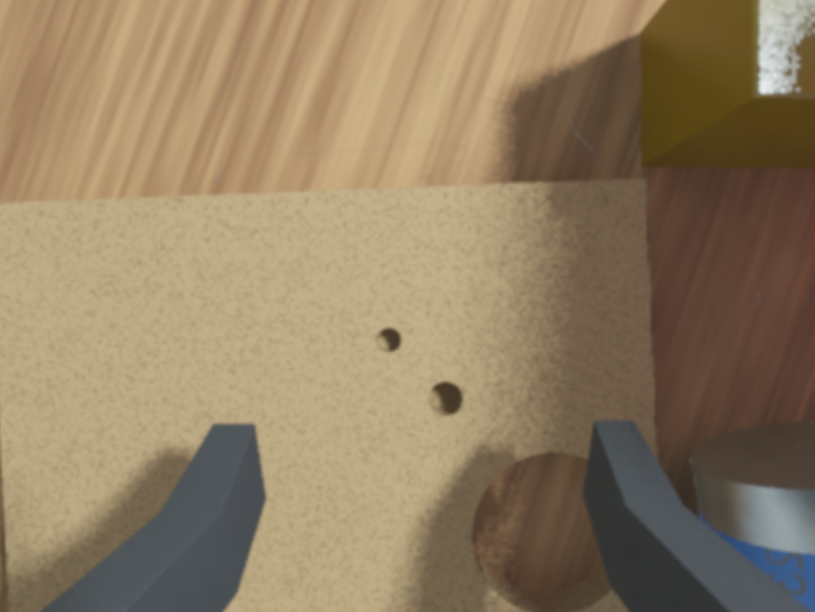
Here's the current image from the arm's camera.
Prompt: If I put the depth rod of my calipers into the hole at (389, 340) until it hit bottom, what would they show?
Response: 0.7 cm

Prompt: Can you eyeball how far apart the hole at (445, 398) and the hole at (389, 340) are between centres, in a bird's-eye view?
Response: 2.4 cm

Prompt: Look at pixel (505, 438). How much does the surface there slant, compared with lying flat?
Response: 0 degrees

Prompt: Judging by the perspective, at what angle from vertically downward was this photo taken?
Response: 2 degrees

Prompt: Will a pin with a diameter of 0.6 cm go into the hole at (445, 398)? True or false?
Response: True

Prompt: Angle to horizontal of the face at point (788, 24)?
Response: 0 degrees

